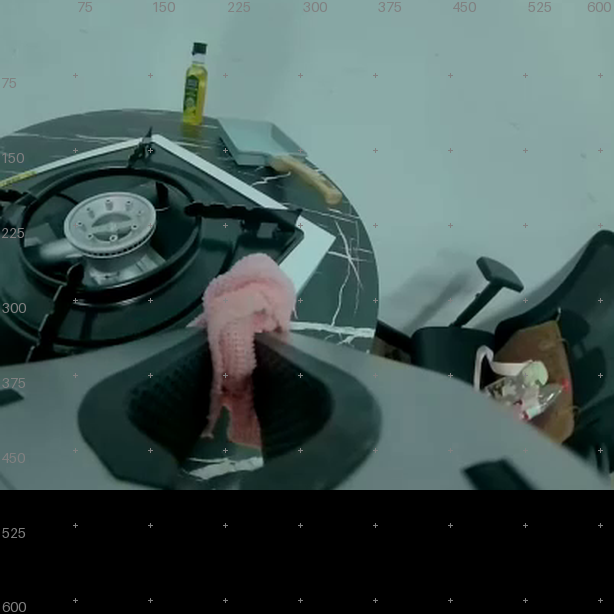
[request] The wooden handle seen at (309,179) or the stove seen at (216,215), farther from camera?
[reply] the wooden handle
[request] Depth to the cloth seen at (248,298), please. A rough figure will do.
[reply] 9cm
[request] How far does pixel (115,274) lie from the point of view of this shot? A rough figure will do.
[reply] 11cm
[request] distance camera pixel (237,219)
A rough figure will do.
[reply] 16cm
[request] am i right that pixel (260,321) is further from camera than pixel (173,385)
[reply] yes
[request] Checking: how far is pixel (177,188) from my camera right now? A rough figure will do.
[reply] 17cm
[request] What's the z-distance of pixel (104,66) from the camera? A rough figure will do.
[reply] 47cm
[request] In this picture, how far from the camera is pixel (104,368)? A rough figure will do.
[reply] 5cm
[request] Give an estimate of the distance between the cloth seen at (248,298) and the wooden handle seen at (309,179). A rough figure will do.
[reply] 28cm
